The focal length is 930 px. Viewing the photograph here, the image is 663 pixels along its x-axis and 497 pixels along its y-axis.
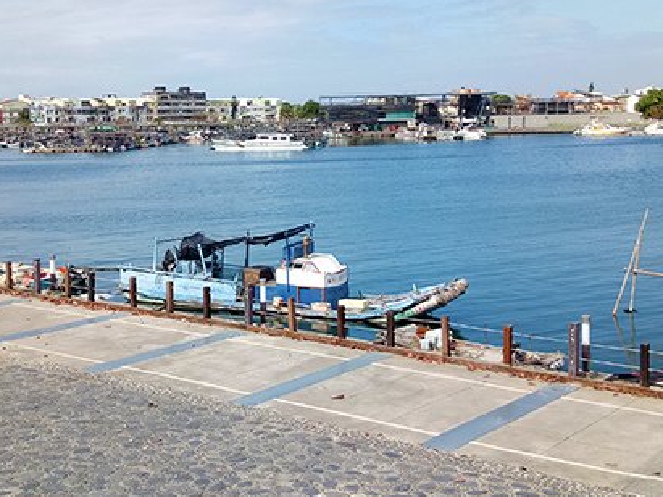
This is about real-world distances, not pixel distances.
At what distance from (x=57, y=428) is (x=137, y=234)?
180 feet

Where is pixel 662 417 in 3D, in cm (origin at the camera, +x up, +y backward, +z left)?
(-297, -1676, -582)

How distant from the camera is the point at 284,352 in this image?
22081 millimetres

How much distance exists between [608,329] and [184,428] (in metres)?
26.1

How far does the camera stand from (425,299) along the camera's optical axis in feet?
118

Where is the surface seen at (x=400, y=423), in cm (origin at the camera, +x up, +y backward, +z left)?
(-307, -1649, -121)

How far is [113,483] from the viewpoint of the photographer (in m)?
13.4

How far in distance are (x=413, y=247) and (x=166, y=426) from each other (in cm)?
4532

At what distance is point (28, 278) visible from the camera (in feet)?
124

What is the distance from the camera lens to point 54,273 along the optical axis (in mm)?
36912

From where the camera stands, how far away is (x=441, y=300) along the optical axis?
36505 mm

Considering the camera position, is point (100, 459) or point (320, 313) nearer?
point (100, 459)

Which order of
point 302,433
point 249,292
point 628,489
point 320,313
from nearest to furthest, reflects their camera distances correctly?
point 628,489
point 302,433
point 249,292
point 320,313

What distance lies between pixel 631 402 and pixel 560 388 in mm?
1467

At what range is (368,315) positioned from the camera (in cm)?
3436

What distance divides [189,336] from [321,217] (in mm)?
55256

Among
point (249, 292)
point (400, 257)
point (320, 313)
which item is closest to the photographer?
point (249, 292)

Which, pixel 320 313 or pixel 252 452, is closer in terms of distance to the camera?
pixel 252 452

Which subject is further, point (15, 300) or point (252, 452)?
point (15, 300)

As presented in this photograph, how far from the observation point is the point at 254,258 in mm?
57730

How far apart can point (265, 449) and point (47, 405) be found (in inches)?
194

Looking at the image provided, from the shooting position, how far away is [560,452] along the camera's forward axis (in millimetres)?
14927

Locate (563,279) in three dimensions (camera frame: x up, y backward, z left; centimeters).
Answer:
(-157, -4726, -1162)
